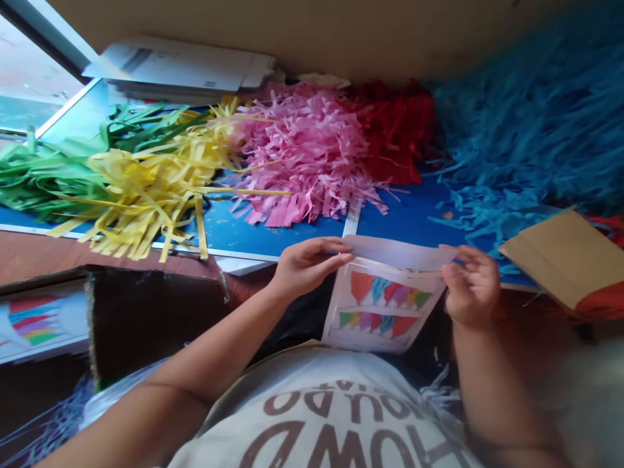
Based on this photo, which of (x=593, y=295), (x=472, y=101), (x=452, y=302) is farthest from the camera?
(x=472, y=101)

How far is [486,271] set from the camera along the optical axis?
22.5cm

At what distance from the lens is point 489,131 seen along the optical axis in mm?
360

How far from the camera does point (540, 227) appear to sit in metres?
0.313

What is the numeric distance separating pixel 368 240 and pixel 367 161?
25.4cm

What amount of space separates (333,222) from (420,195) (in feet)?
0.614

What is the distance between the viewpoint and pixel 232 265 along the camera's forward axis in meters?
0.872

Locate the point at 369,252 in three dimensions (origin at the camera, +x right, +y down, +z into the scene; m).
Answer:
(0.076, 0.032, 0.281)

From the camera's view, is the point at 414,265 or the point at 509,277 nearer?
the point at 414,265

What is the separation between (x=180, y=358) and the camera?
29.6cm

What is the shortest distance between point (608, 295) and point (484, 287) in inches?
12.16

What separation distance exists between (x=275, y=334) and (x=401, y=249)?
303mm

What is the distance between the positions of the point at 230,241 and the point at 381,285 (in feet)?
0.858

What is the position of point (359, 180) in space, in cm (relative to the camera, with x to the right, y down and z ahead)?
(9.0, -13.5, 40.9)

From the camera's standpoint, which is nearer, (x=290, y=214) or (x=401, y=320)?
(x=401, y=320)

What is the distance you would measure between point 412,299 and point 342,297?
3.86 inches

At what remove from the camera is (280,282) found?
283mm

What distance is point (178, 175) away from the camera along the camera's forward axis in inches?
17.03

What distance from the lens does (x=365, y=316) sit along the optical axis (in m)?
0.312

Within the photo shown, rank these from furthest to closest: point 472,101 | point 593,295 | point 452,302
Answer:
point 472,101
point 593,295
point 452,302

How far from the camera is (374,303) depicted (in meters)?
0.292

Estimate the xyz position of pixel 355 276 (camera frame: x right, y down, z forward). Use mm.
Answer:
(59, 76, 286)

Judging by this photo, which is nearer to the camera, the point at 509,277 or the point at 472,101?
the point at 509,277
